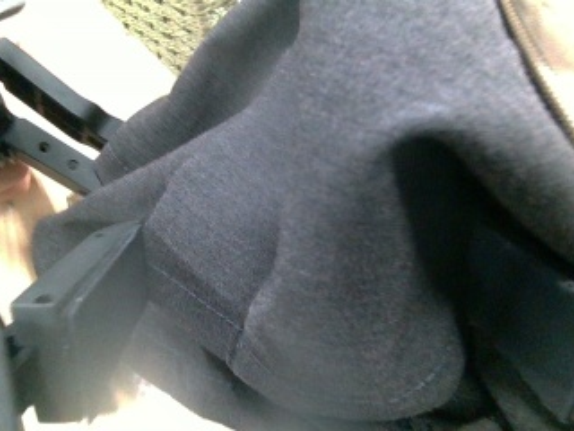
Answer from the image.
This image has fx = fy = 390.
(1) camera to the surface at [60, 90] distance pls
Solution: 128mm
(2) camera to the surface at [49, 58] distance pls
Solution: 278mm
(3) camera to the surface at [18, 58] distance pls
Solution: 119mm
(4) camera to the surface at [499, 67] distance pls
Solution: 58mm
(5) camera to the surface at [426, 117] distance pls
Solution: 58mm
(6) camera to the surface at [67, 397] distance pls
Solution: 63mm
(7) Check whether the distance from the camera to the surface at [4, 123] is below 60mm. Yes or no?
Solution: no
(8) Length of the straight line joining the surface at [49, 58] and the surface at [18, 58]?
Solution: 195mm
